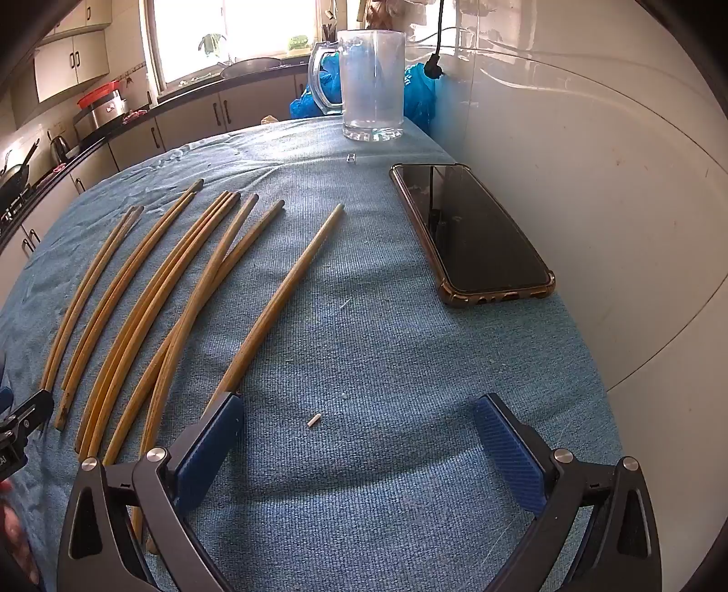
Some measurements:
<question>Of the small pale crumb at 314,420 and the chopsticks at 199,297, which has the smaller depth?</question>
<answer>The small pale crumb.</answer>
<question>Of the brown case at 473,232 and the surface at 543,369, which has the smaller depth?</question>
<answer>The surface at 543,369.</answer>
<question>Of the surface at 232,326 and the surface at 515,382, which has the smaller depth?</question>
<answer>The surface at 515,382.</answer>
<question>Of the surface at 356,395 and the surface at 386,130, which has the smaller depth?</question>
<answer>The surface at 356,395.</answer>
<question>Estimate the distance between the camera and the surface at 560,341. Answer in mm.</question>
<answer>It's roughly 128 millimetres from the lens.</answer>
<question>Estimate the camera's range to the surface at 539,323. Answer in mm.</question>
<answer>136 millimetres from the camera.</answer>
